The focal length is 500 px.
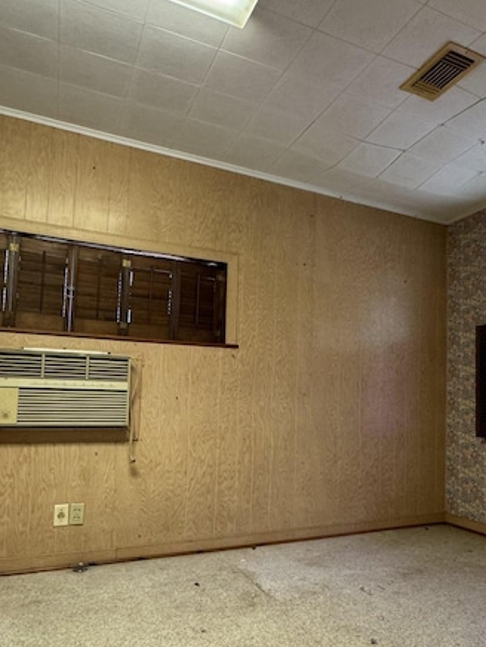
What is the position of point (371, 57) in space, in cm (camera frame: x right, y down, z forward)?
(68, -135, 264)

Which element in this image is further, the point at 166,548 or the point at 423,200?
the point at 423,200

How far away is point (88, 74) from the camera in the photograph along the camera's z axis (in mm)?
3098

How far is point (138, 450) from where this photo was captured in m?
3.44

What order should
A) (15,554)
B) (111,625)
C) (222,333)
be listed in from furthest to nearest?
(222,333) → (15,554) → (111,625)

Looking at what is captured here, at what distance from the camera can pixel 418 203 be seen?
170 inches

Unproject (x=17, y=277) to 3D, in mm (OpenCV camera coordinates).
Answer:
(-1356, -252, 3413)

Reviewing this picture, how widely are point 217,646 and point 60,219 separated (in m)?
2.70

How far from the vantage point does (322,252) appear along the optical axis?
4138 mm

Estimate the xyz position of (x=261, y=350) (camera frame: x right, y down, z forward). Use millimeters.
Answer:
(173, 227, 3845)

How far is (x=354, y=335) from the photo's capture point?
4133 millimetres

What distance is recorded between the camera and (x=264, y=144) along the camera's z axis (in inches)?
143

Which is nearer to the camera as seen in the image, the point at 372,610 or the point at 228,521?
the point at 372,610

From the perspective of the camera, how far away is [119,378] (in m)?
3.42

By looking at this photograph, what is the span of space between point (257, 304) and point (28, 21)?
2.06m

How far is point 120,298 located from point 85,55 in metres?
1.40

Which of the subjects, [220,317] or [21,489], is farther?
[220,317]

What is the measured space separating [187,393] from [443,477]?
2.46 meters

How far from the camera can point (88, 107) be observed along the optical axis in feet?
11.2

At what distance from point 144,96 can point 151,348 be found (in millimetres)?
1551

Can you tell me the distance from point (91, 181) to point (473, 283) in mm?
3127

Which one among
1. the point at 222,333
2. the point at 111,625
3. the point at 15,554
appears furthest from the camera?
the point at 222,333

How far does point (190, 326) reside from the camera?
12.2 feet
